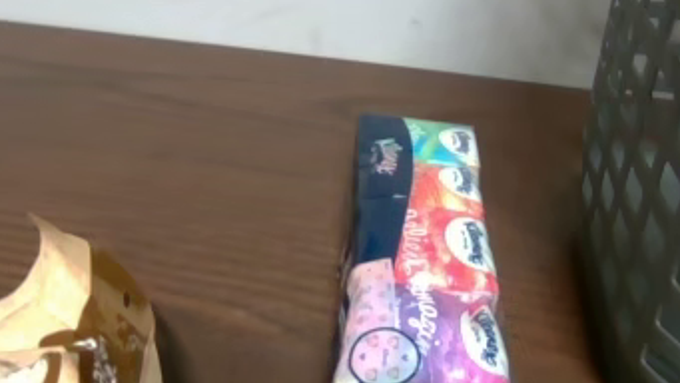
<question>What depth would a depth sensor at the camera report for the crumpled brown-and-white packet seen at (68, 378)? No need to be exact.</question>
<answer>23 centimeters</answer>
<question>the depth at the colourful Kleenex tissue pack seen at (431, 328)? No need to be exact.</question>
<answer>25 centimeters</answer>
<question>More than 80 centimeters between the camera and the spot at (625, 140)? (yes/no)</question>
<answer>no</answer>
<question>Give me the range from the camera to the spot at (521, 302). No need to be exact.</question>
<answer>36 centimeters</answer>
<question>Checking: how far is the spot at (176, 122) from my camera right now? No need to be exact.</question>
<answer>49 centimeters</answer>
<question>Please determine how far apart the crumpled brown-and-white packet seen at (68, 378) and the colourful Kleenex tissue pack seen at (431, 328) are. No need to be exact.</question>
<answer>14 centimeters</answer>
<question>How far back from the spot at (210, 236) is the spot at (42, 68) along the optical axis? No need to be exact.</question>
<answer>16 centimeters</answer>
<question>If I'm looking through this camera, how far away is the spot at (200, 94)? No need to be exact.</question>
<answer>54 centimeters</answer>
